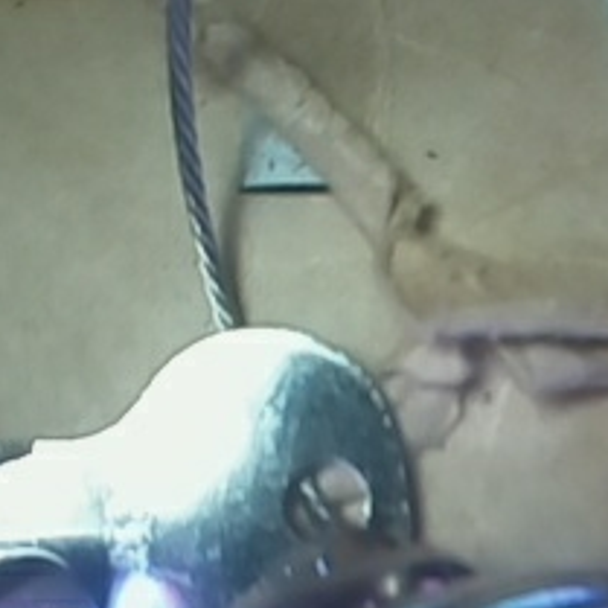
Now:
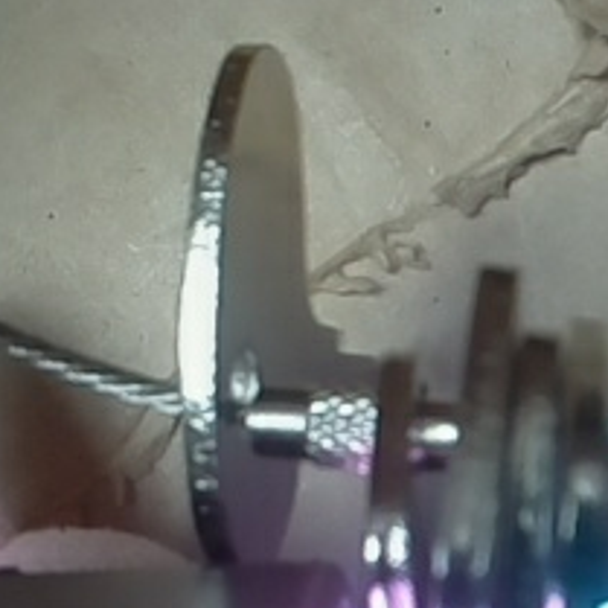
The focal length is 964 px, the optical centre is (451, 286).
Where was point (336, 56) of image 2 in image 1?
[39, 327]
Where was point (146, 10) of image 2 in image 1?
out of view
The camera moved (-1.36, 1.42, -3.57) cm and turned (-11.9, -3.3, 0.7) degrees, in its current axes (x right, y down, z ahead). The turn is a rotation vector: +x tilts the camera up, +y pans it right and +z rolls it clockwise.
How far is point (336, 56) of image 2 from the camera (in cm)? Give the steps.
In image 1: (39, 327)
Lens distortion: small
With the camera's turn undone = (39, 327) rotated by (11.9, 3.3, -0.7) degrees = (98, 131)
Parallax in x = 98 - 336 = -238 px
Pixels from centre = 98 - 451 = -353 px
Depth = (focal length · move right - pixels from centre · move ahead) / parallax = (964 · (-1.36) - (-353) · (-3.57)) / (-238) = (-1311.04 - 1260.21) / (-238) = -2571.25 / (-238) = 10.8 cm
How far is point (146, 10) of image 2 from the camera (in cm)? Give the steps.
In image 1: out of view, so can't triangulate
Estimated depth ≈ 10.9 cm
